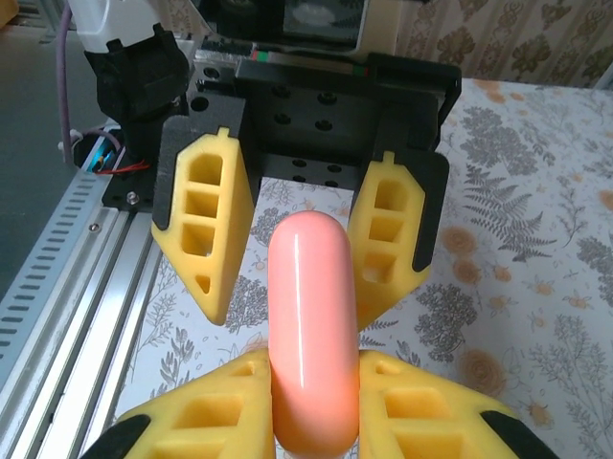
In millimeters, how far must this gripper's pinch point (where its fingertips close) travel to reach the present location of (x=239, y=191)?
65

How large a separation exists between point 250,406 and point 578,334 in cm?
40.9

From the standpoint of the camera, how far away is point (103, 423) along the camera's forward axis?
28.8 centimetres

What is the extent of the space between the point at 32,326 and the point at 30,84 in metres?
0.405

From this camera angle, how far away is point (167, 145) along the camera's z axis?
12.4 cm

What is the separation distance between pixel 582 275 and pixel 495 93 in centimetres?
35.5

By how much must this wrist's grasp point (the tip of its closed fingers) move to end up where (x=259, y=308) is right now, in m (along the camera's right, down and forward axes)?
(-0.049, 0.040, 0.263)

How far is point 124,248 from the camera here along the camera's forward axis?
0.387 meters

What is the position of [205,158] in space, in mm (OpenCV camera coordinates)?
(-34, -24, 124)

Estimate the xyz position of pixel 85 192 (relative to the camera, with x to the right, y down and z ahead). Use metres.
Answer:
(-0.257, -0.042, 0.427)

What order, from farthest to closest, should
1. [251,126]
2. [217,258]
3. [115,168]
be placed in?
1. [115,168]
2. [251,126]
3. [217,258]

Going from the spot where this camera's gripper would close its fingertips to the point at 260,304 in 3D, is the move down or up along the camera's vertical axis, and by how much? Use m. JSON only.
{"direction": "down", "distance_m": 0.037}

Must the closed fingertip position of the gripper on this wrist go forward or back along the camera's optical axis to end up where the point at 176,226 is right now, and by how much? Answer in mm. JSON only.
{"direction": "forward", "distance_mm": 28}

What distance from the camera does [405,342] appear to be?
0.345 m

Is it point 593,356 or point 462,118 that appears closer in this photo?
point 593,356

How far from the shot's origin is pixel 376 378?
75 mm

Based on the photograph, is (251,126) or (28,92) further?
(28,92)

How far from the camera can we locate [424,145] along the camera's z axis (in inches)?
4.88

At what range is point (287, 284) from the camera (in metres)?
0.084

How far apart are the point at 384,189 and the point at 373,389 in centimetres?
7.2

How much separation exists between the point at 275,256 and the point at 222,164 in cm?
4.7

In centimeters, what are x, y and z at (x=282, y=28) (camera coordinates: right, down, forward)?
(-1.0, -7.3, 13.5)

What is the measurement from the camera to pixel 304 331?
0.080 meters

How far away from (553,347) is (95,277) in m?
0.447

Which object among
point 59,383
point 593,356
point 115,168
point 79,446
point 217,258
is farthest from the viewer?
point 115,168

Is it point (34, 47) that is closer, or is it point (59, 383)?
point (59, 383)

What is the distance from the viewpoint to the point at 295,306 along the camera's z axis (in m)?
0.082
